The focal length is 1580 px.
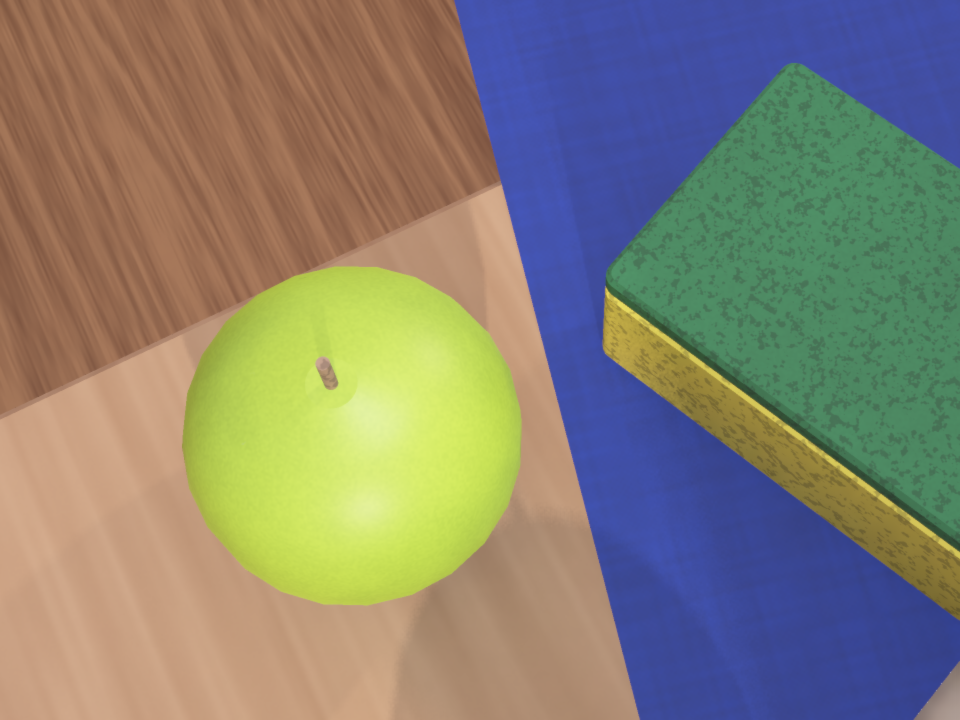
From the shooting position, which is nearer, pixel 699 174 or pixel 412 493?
pixel 412 493

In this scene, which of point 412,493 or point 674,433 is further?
point 674,433

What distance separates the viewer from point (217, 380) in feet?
0.931

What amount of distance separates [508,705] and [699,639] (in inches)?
1.59

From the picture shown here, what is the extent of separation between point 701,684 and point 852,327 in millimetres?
77

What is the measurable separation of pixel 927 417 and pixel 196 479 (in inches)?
5.25

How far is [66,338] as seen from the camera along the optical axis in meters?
1.254

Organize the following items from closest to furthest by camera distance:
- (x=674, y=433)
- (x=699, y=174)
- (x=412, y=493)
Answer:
(x=412, y=493), (x=699, y=174), (x=674, y=433)

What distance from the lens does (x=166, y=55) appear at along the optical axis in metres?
1.339

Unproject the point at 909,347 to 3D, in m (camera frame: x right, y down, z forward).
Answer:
(0.079, -0.002, 0.291)

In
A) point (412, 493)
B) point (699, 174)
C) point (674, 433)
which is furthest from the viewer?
point (674, 433)

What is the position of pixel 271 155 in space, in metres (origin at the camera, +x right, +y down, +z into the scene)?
(-0.172, -0.168, 1.300)

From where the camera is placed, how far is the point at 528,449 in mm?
331

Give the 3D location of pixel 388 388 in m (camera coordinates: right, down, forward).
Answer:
(-0.016, 0.005, 0.275)

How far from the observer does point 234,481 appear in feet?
0.914

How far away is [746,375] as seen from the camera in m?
0.291

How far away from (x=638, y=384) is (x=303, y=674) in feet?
0.301

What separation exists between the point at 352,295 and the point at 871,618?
0.123 meters

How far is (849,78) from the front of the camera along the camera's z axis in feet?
1.172

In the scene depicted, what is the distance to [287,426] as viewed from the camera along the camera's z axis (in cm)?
27.4

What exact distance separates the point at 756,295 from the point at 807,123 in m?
0.038

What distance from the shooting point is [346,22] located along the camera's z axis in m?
1.341

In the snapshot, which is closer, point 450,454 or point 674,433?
point 450,454
